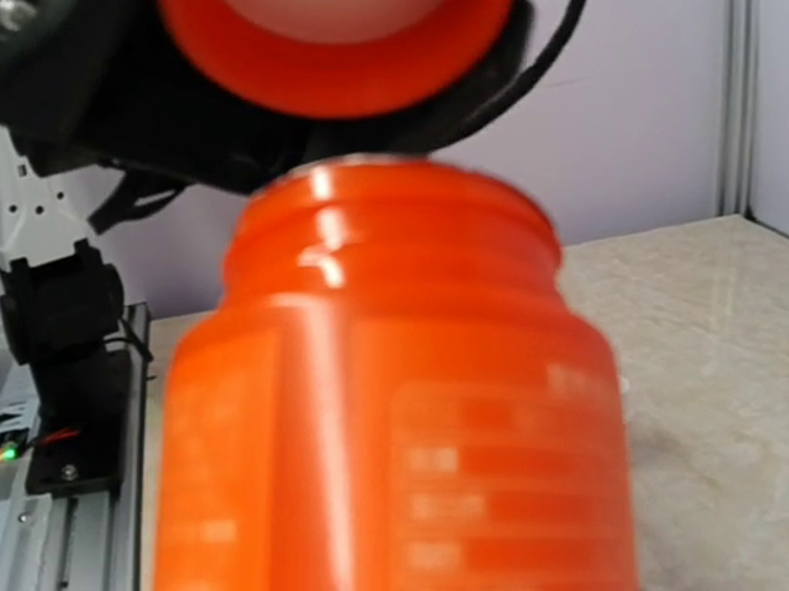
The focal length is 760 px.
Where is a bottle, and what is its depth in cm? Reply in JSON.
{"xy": [395, 405], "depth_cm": 5.9}
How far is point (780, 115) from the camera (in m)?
0.847
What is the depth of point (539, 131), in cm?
85.3
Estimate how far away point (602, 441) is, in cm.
6.9
